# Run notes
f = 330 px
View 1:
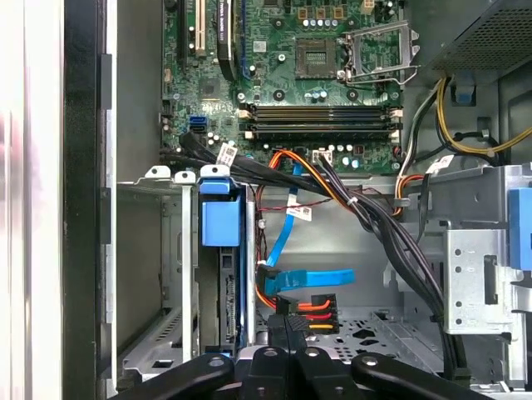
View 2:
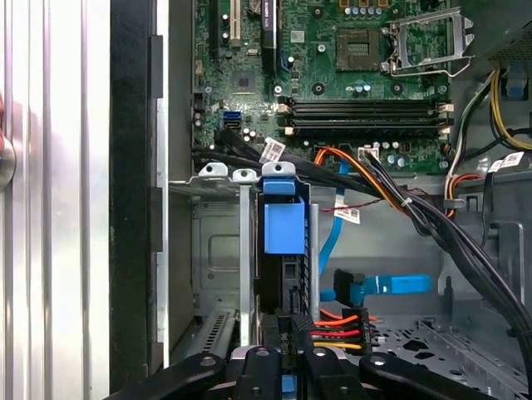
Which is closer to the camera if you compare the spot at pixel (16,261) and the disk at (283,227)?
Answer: The disk at (283,227)
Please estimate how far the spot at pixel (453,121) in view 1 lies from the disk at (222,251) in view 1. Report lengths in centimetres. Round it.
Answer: 29 cm
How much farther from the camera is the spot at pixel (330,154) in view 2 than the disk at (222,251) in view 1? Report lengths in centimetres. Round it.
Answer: 8 cm
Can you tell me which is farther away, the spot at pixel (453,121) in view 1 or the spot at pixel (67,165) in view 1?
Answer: The spot at pixel (453,121) in view 1
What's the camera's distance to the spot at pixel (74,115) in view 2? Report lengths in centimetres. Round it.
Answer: 34 cm
